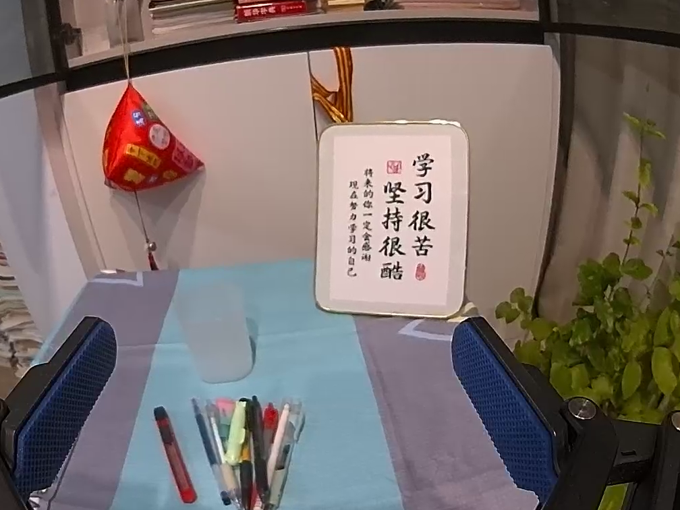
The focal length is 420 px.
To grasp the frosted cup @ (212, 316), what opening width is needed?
6.6 centimetres

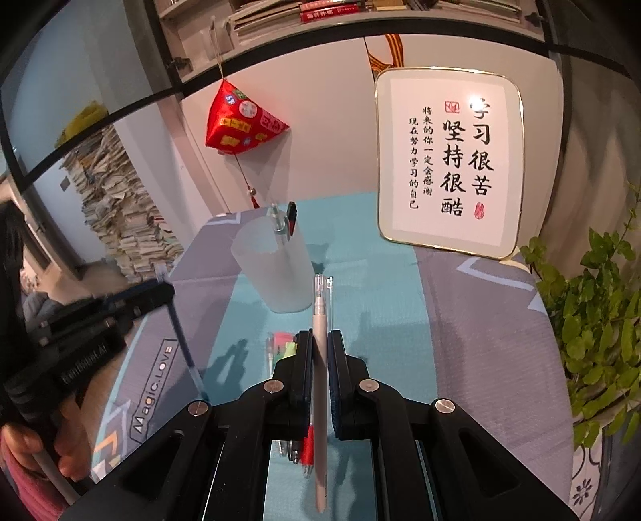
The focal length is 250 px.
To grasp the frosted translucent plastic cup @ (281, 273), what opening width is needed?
6.9 centimetres

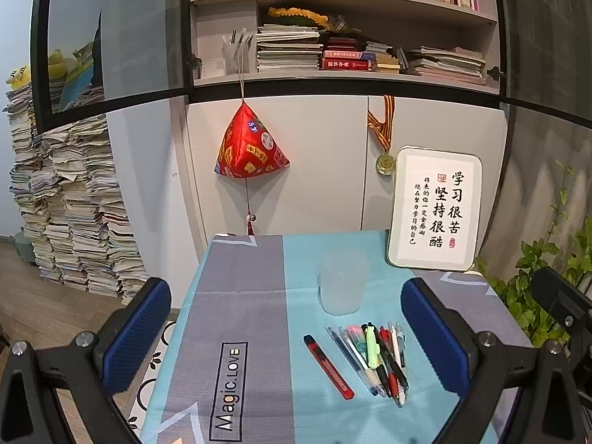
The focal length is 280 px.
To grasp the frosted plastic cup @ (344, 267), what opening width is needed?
7.3 centimetres

